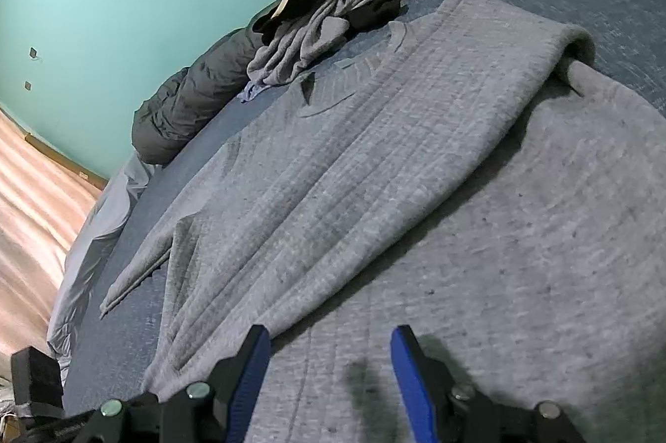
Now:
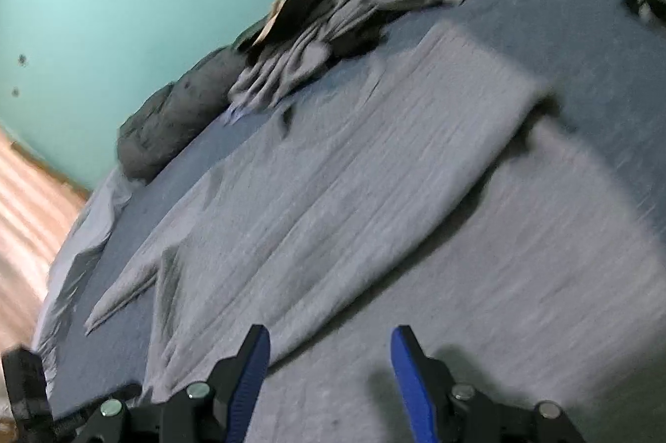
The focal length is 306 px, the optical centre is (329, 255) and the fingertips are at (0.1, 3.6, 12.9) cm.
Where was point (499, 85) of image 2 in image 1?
[529, 33]
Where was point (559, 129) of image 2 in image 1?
[594, 71]
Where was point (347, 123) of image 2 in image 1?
[369, 82]
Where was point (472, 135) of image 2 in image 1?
[505, 79]
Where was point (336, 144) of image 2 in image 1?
[358, 100]
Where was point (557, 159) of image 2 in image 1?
[596, 97]
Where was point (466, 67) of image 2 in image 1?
[491, 21]
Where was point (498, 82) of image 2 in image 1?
[527, 30]
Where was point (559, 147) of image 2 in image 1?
[597, 87]
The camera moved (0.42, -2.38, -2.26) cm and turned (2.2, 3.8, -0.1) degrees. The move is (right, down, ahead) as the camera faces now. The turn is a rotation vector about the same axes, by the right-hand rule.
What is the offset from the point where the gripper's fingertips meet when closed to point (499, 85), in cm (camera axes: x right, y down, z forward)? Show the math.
In image 1: (529, 33)
Lens distortion: too large to triangulate
Depth ≈ 17.9 cm
Right of the camera ≈ 12.9 cm
Down from the camera ≈ -12.9 cm
Offset = (right, down, depth) - fingertips = (12.9, -12.9, 17.9) - (0.1, 3.6, 12.9) = (12.8, -16.5, 5.0) cm
Would closing now pinch that exact spot? no
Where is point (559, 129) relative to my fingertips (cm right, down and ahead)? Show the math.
In image 1: (594, 71)
Lens distortion: too large to triangulate
Depth ≈ 14.0 cm
Right of the camera ≈ 14.6 cm
Down from the camera ≈ -8.0 cm
Offset = (right, down, depth) - fingertips = (14.6, -8.0, 14.0) - (0.1, 3.6, 12.9) = (14.5, -11.6, 1.1) cm
Would closing now pinch that exact spot? no
